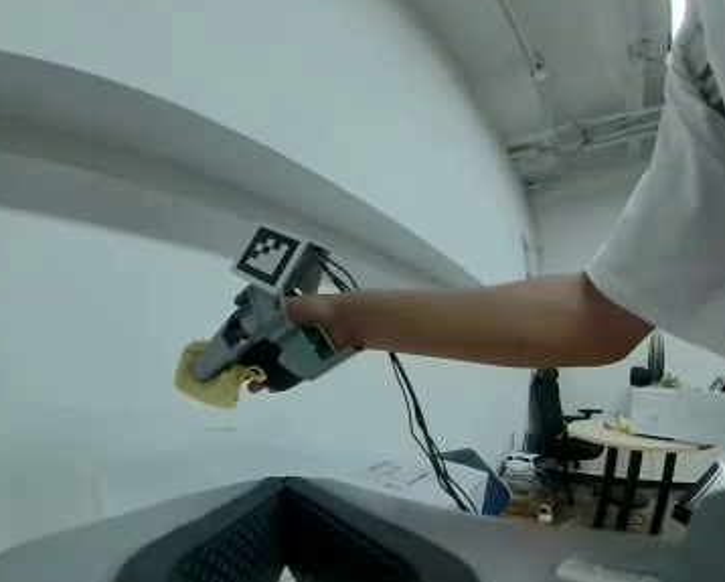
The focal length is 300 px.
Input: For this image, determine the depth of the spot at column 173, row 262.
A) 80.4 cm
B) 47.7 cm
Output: B
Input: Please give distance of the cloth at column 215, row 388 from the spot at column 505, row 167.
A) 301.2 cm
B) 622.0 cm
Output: A
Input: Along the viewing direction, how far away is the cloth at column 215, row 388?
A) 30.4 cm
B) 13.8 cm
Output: A
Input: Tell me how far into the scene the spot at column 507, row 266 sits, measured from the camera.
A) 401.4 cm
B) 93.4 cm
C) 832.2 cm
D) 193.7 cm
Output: D
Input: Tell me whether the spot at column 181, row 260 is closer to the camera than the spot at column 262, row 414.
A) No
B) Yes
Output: B
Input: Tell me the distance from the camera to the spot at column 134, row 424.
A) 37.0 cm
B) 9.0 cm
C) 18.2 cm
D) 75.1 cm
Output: A
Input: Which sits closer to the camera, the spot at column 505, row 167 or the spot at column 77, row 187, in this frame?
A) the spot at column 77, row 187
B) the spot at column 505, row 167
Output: A
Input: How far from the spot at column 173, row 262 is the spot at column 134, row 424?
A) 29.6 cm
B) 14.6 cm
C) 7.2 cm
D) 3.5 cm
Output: A
